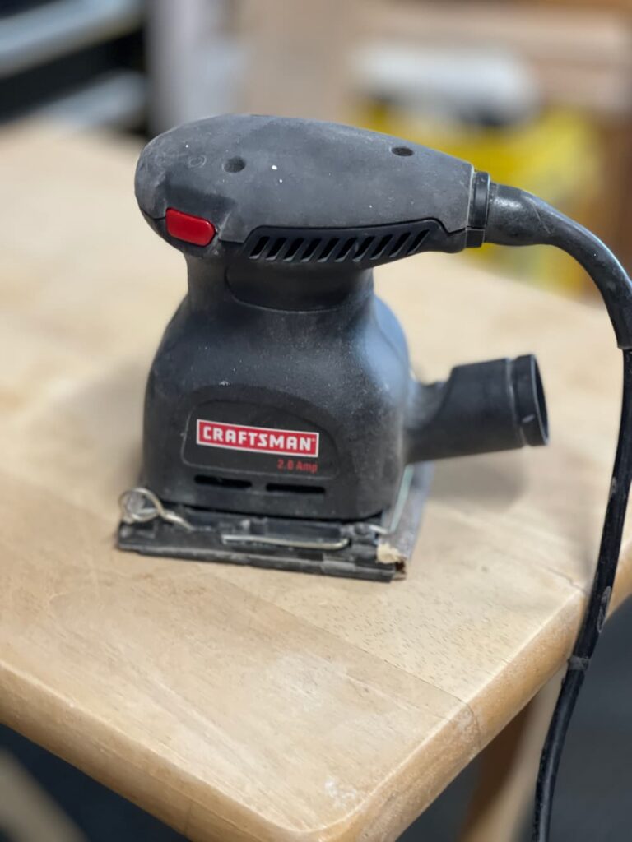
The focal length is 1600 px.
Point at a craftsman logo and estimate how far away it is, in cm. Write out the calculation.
Pixel: (257, 439)
Edges: (197, 432), (318, 446)
Size in pixels = √((318 − 197)² + (446 − 432)²) = 122 px
Physical size ≈ 3.9 cm
Distance = focal length × physical size ÷ size in pixels = 1600 × 3.9 ÷ 122 = 51.1 cm
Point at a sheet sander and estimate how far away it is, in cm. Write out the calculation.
Pixel: (304, 348)
Edges: (304, 570), (308, 122)
Size in pixels = √((308 − 304)² + (570 − 122)²) = 448 px
Physical size ≈ 14.4 cm
Distance = focal length × physical size ÷ size in pixels = 1600 × 14.4 ÷ 448 = 51.4 cm
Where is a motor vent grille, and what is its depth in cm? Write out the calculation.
Pixel: (336, 246)
Edges: (244, 249), (423, 242)
Size in pixels = √((423 − 244)² + (249 − 242)²) = 179 px
Physical size ≈ 5.5 cm
Distance = focal length × physical size ÷ size in pixels = 1600 × 5.5 ÷ 179 = 49.2 cm
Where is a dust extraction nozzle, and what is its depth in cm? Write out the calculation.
Pixel: (480, 411)
Edges: (411, 432), (542, 390)
Size in pixels = √((542 − 411)² + (432 − 390)²) = 138 px
Physical size ≈ 4.7 cm
Distance = focal length × physical size ÷ size in pixels = 1600 × 4.7 ÷ 138 = 54.5 cm
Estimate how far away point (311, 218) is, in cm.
48.2
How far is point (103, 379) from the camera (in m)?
0.635
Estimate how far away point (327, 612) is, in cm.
51.5
